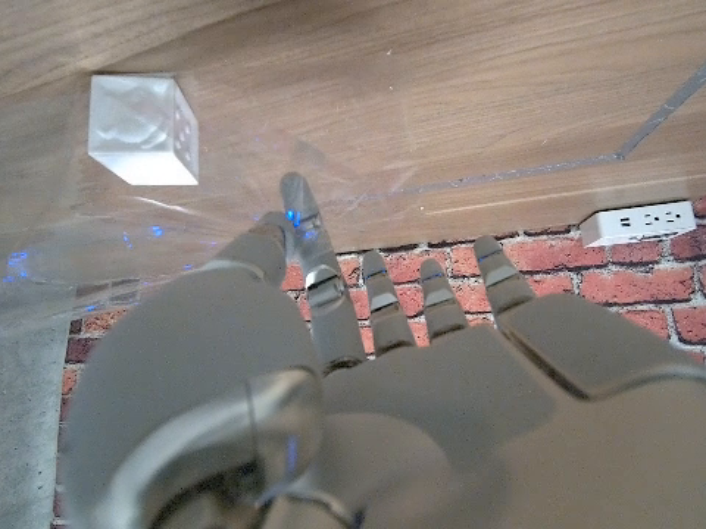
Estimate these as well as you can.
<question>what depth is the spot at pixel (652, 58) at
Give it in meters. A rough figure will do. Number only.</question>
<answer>0.25</answer>
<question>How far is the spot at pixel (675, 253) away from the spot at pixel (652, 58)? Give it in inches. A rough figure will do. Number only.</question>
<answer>21</answer>
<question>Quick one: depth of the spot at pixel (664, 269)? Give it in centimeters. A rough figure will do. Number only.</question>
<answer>60</answer>
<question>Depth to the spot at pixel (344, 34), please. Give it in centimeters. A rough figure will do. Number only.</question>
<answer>21</answer>
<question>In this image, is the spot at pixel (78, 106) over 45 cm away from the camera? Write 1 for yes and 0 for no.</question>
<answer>0</answer>
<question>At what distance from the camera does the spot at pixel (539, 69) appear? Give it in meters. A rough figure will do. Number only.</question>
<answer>0.25</answer>
